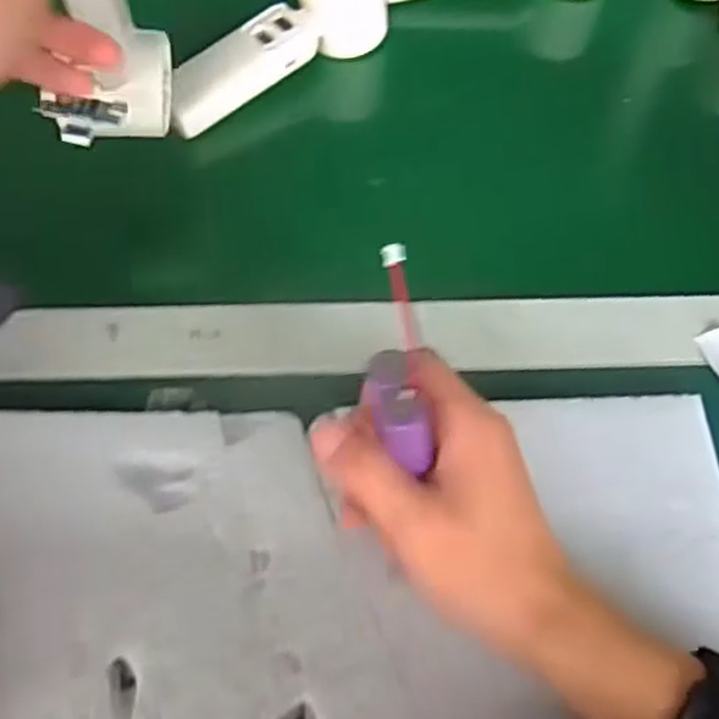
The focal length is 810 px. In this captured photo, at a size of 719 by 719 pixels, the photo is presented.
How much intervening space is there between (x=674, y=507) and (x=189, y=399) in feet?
0.770

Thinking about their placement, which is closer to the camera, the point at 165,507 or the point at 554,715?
the point at 554,715

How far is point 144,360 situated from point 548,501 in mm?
213

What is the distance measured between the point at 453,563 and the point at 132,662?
148 millimetres

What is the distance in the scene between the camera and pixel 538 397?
413 millimetres

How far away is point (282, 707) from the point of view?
34.3cm

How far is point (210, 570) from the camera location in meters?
0.365

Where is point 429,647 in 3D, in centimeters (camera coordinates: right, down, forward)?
(2.8, 11.8, 34.9)

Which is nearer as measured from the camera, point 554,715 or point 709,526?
point 554,715

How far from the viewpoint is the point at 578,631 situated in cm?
30.3

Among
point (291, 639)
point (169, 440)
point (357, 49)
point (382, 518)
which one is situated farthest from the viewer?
point (357, 49)

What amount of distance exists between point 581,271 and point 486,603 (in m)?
0.353

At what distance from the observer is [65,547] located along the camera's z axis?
0.372 metres

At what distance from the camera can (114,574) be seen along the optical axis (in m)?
0.367

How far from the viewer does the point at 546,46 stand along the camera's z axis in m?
0.573

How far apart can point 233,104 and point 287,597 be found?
29.7 centimetres

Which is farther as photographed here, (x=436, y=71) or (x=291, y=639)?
(x=436, y=71)

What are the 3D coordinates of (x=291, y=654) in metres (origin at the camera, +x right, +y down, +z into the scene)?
(-0.029, 0.121, 0.350)

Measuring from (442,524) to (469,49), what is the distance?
1.317 feet

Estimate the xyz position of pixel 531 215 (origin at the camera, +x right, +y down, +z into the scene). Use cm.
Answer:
(13.1, -11.1, 61.2)

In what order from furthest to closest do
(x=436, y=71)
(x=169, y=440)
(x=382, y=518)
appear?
1. (x=436, y=71)
2. (x=169, y=440)
3. (x=382, y=518)

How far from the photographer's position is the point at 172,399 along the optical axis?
41.2cm

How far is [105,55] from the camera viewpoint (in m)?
0.298
